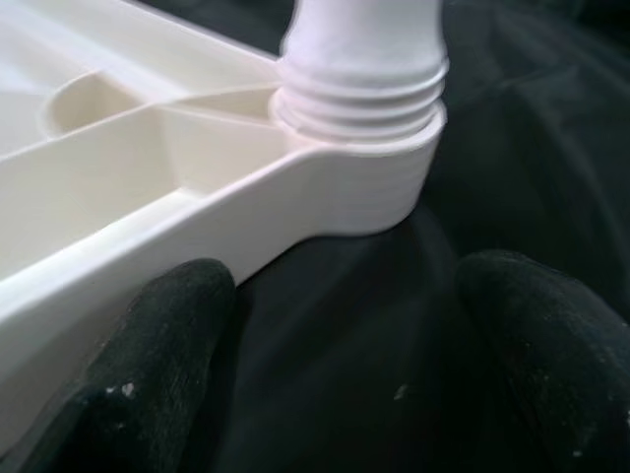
For pixel (13, 348) and the threaded collar at (358, 93), which is farther from the camera?
threaded collar at (358, 93)
Pixel (571, 147) or pixel (487, 271), which one's closer?
pixel (487, 271)
Could you work out the distance between pixel (237, 305) and the threaded collar at (358, 93), in millimetres?
61
